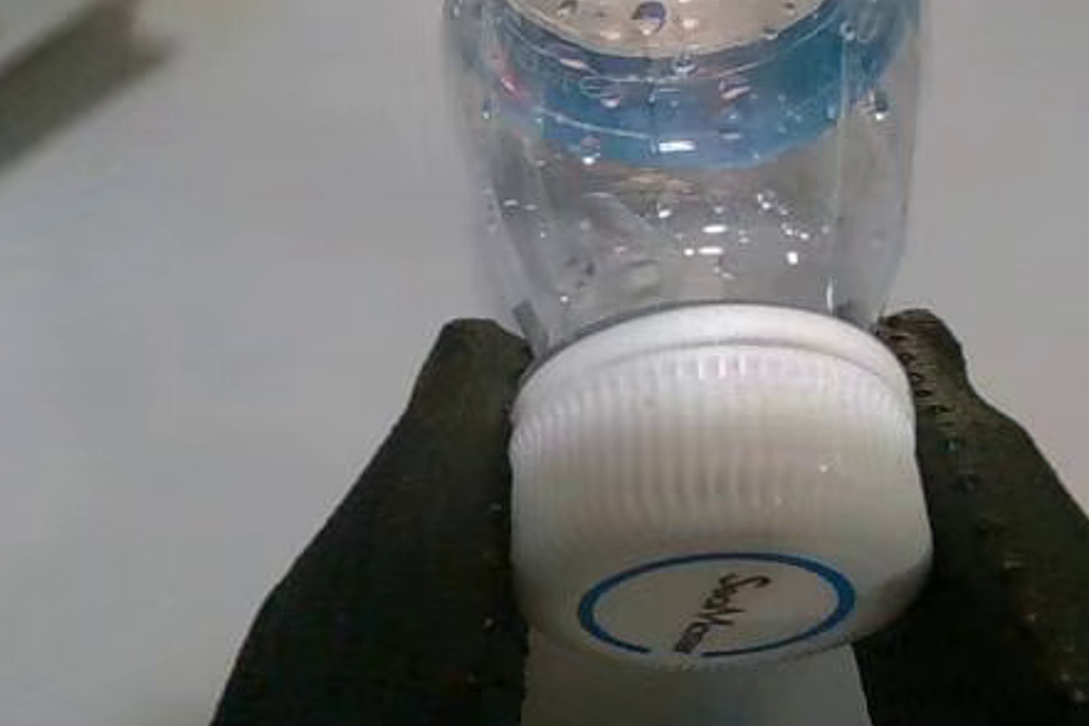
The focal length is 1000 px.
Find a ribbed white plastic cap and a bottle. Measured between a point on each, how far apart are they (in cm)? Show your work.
Ribbed white plastic cap: at (722, 507), depth ≈ 6.5 cm
Bottle: at (682, 11), depth ≈ 9.3 cm
Gap across the image ≈ 4.0 cm
Depth gap = 9.3 - 6.5 = 2.8 cm
Distance = √(gap across the image² + depth gap²) = √(4.0² + 2.8²) = 4.9 cm
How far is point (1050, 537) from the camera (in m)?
0.065
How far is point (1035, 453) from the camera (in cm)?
7.2
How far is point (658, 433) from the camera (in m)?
0.066
